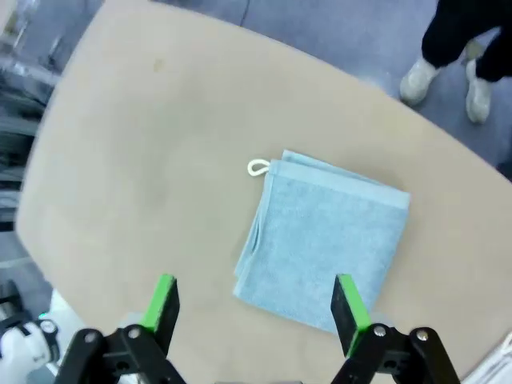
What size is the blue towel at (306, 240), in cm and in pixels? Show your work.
Real span ~ 17.7 cm
Endpoints: (253, 221), (387, 269)
Apparent span = sqrt((387 - 253)**2 + (269 - 221)**2) = 142 px
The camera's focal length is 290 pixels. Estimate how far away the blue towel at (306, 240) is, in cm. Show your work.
Depth = focal length * real span / apparent span = 290 * 17.7 / 142 = 36.1 cm
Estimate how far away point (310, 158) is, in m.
0.345
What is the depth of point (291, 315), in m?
0.347
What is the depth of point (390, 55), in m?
1.104
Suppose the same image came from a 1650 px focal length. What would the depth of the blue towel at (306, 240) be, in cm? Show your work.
Depth = focal length * real span / apparent span = 1650 * 17.7 / 142 = 205.7 cm
